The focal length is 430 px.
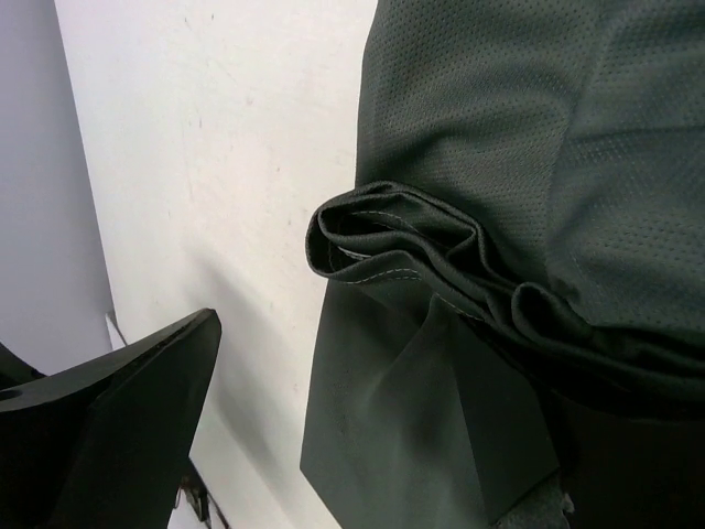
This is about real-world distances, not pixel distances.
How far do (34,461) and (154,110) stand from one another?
329 mm

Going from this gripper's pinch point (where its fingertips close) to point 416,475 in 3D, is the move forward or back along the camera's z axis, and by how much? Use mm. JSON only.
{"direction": "forward", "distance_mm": 22}

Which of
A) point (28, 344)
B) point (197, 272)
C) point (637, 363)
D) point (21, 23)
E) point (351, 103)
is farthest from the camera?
point (28, 344)

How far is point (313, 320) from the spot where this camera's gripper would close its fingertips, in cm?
8.2

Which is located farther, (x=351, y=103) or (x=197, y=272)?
(x=197, y=272)

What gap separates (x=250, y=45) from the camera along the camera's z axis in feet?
0.689

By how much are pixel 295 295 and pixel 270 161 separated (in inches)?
2.87

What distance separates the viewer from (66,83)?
0.570 meters

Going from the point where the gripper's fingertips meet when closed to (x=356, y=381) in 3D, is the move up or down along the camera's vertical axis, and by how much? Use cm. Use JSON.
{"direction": "down", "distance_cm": 3.3}

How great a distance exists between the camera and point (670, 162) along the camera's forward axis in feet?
0.259

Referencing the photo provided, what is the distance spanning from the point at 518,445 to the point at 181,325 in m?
0.093

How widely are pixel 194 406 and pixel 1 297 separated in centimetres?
71.8

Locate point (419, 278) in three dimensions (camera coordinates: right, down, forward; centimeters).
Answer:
(2.2, 0.2, 14.5)

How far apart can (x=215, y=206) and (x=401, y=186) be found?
19.3 cm

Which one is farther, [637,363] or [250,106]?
[250,106]

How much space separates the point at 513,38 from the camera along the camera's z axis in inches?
4.02

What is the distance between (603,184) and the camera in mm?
87

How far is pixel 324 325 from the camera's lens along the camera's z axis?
0.201 meters

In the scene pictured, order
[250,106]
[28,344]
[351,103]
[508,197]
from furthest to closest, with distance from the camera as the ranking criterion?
[28,344] → [250,106] → [351,103] → [508,197]

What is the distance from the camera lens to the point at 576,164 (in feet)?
0.299

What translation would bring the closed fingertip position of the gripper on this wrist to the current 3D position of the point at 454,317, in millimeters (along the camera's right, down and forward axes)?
(39, -2, -11)

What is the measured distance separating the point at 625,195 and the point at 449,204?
0.161ft

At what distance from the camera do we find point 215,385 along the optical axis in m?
0.392

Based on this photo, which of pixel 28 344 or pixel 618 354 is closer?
pixel 618 354

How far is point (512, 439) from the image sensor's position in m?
0.094

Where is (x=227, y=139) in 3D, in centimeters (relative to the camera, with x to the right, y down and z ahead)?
(-7.4, -7.8, 25.3)

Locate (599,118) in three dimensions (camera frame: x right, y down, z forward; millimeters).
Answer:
(50, -31, 86)
